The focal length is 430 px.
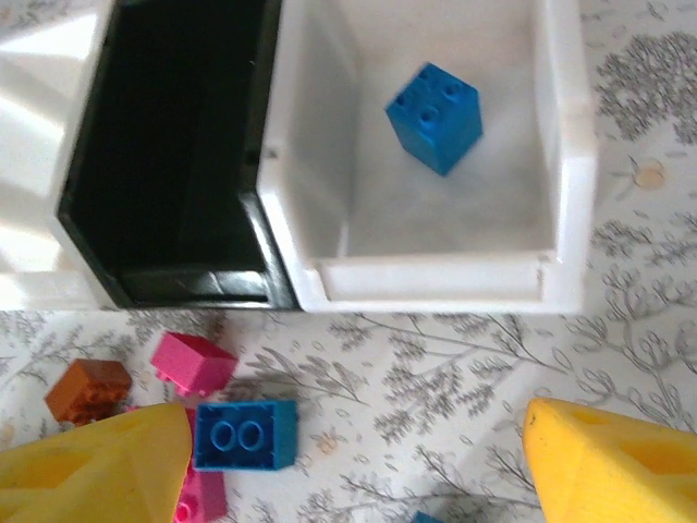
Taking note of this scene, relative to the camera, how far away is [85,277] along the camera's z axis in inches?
9.46

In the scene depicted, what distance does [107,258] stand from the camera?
228mm

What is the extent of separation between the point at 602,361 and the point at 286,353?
6.04 inches

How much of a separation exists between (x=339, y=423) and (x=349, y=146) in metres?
0.15

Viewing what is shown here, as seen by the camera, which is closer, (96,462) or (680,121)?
(96,462)

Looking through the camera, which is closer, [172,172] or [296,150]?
[296,150]

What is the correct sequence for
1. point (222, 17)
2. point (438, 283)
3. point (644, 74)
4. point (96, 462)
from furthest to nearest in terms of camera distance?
point (222, 17) → point (644, 74) → point (438, 283) → point (96, 462)

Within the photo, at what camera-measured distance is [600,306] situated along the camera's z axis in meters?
0.19

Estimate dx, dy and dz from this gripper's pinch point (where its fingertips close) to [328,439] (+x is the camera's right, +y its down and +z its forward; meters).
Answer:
(-0.013, 0.054, 0.120)

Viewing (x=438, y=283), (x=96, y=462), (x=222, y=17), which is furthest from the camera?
(x=222, y=17)

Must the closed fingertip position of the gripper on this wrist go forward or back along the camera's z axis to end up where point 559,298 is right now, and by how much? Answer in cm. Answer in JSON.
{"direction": "forward", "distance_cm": 7.0}

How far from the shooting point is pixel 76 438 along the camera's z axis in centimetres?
7.4

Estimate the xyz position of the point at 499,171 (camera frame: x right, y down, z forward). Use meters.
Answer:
(0.076, -0.046, 0.217)

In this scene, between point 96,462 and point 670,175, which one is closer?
point 96,462

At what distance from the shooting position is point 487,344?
0.654 feet

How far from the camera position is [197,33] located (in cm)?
25.9

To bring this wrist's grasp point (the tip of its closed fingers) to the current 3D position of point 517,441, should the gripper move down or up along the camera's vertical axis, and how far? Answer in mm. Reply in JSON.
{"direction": "down", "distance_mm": 43}

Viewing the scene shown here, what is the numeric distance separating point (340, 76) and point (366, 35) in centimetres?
4.6

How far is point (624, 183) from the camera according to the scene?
0.20 metres

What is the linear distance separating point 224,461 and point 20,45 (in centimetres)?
30.1

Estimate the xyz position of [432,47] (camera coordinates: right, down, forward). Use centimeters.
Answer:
(4.8, -12.7, 25.1)

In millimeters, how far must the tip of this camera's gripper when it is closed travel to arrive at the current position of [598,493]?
46

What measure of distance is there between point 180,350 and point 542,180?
204 mm

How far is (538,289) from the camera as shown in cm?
16.5

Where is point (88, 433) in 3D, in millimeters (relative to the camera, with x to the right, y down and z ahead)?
(-48, 31, 77)

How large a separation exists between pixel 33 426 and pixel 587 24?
42.4 cm

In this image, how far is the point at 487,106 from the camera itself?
0.23 metres
